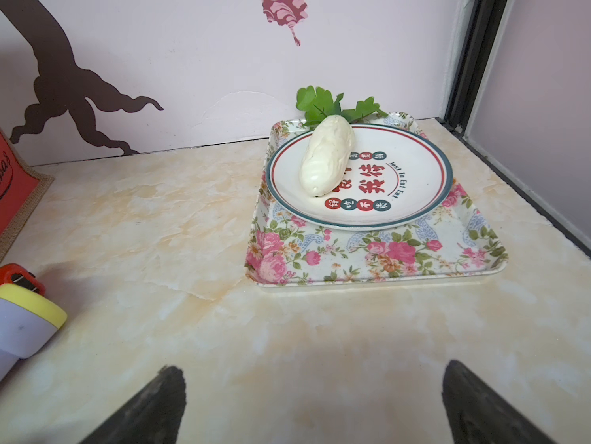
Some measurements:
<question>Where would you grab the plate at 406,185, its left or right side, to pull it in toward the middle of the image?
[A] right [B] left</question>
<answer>B</answer>
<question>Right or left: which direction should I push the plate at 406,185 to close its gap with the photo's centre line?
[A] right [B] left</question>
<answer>B</answer>
